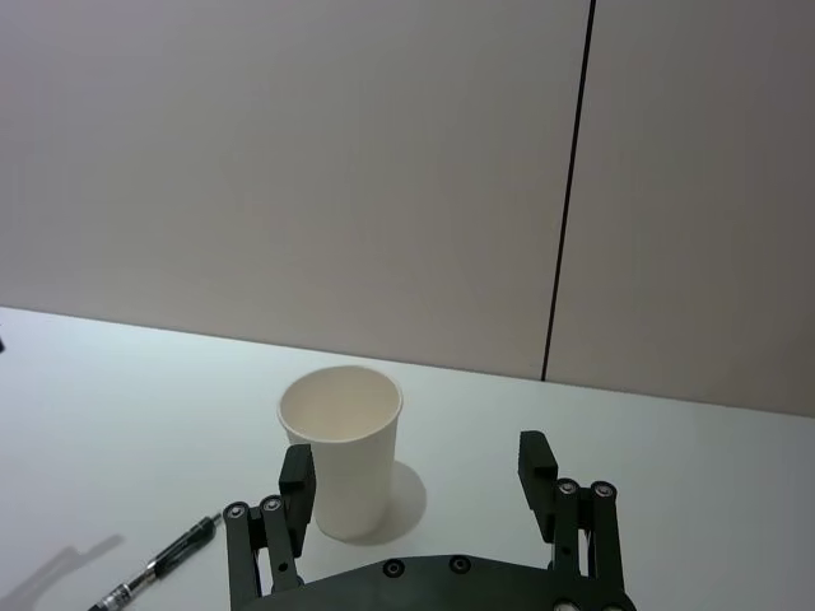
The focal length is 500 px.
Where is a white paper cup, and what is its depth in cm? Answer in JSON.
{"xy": [340, 410], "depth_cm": 40.2}
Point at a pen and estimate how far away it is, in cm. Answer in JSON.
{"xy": [199, 535], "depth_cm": 39.0}
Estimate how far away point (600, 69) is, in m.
0.41
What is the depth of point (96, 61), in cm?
51.9
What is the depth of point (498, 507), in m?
0.42
